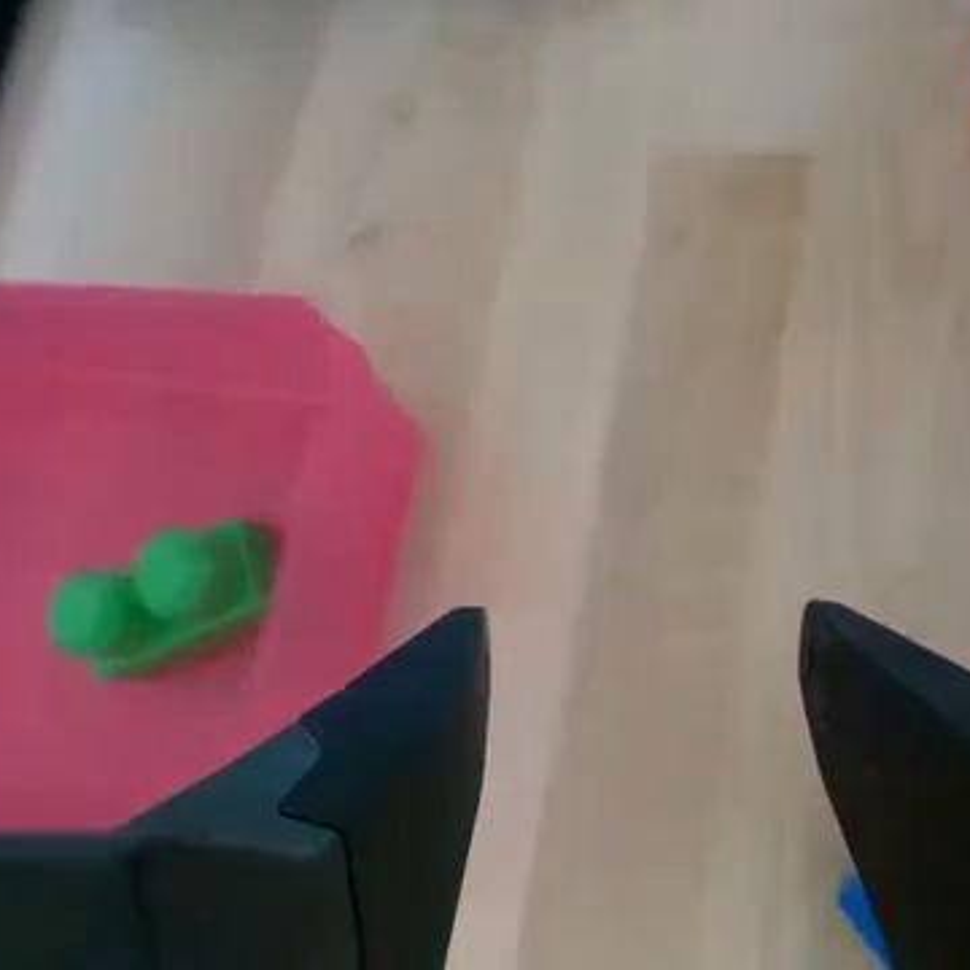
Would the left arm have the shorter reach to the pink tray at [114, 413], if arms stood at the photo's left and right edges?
yes
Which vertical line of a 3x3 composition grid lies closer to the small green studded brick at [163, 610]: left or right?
left
